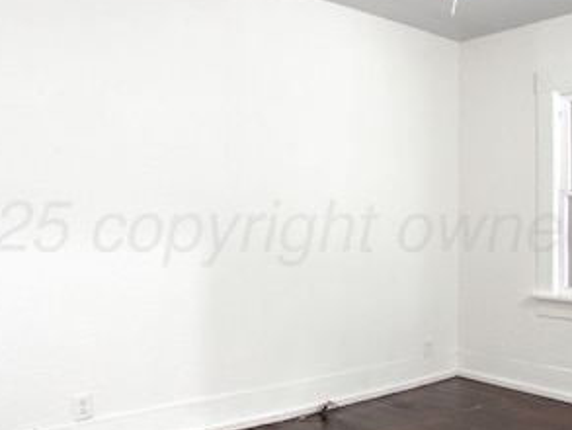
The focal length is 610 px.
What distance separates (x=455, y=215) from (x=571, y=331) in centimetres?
132

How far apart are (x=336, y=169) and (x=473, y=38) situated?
171 cm

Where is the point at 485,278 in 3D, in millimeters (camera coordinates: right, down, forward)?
(1612, 514, 4695)

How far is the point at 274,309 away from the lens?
3944 mm

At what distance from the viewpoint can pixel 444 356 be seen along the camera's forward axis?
482 centimetres

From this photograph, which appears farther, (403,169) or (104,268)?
(403,169)

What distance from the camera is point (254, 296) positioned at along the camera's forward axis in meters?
3.87

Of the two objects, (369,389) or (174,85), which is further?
(369,389)

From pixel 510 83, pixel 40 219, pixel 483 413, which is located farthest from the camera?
pixel 510 83

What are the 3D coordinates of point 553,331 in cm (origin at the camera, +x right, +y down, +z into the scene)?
(197, 85, 420)

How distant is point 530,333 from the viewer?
4.36 metres

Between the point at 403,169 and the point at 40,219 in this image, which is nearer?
the point at 40,219

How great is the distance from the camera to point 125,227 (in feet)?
11.3

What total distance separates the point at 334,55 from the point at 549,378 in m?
2.80

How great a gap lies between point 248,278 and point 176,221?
59cm

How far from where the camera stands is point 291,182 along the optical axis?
13.3ft

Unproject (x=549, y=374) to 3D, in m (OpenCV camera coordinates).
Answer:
(1.94, 1.17, 4.20)

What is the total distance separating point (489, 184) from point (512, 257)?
24.1 inches

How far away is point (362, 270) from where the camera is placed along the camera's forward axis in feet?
14.3

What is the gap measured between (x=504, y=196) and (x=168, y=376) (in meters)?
2.81

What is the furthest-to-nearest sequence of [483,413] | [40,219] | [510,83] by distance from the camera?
[510,83] > [483,413] > [40,219]

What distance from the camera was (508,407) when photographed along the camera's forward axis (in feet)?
13.0

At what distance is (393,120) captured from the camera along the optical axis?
459 centimetres
